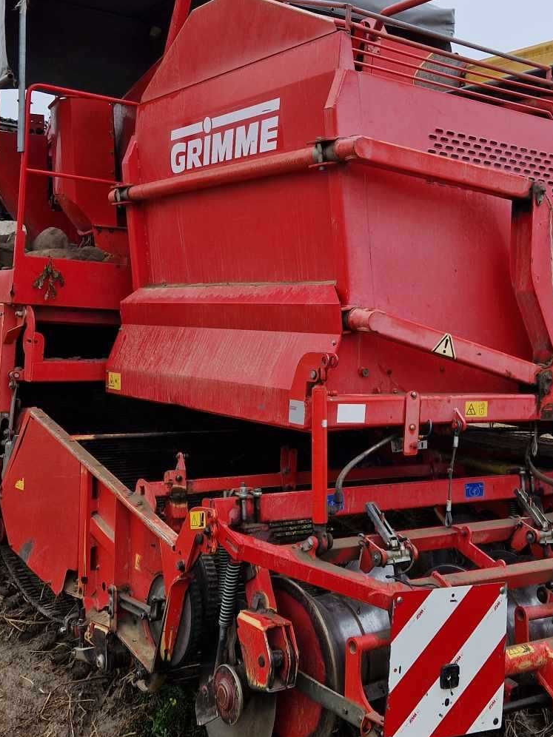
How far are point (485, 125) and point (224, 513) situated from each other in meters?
1.62

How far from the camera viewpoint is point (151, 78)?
455 cm

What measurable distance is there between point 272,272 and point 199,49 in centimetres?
115

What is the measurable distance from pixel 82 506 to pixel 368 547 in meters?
1.26

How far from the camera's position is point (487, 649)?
2.61m

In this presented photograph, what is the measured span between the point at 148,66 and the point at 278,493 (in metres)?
3.84

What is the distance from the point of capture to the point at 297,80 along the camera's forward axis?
10.5 feet

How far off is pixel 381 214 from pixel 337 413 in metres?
0.69

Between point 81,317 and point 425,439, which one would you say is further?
point 81,317

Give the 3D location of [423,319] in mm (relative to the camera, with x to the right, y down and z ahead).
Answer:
(500, -169, 3155)

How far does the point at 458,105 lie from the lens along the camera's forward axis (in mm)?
3210

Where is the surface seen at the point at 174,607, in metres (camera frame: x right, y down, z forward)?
(-0.33, 0.78, 3.21)

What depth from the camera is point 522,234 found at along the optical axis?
10.6ft

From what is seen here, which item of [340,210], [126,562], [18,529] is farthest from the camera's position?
[18,529]

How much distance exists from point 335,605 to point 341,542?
0.28 metres

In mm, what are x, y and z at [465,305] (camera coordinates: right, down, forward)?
(667, -222, 3255)

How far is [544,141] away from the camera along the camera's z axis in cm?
338

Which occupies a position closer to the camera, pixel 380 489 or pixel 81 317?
pixel 380 489

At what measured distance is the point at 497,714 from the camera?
2.64 meters

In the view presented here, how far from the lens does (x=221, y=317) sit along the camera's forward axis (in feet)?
12.1

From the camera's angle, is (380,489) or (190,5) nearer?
(380,489)

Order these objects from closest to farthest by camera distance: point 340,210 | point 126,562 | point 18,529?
point 340,210, point 126,562, point 18,529

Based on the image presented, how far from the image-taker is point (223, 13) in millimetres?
3730
